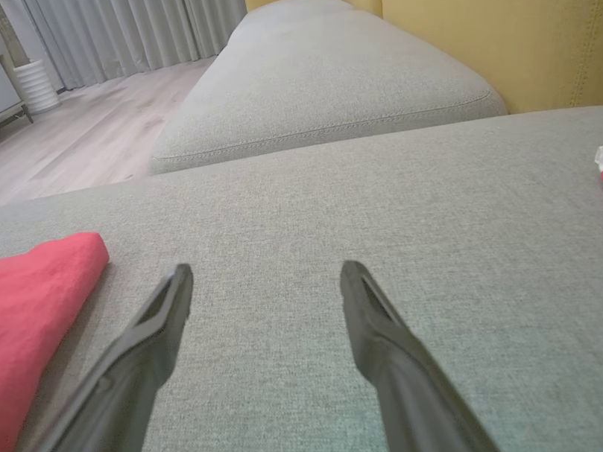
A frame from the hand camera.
line length the spot at (530, 400) to the yellow backrest near (567, 22): 0.49 metres
the yellow backrest near (567, 22) depth (from camera): 0.46 metres
3D dist the spot at (597, 390) to the spot at (559, 78): 0.48 metres
the spot at (530, 400) distance to camera: 0.14 metres
measured depth of the spot at (169, 10): 3.16 metres
the spot at (31, 367) distance to camera: 0.15 metres
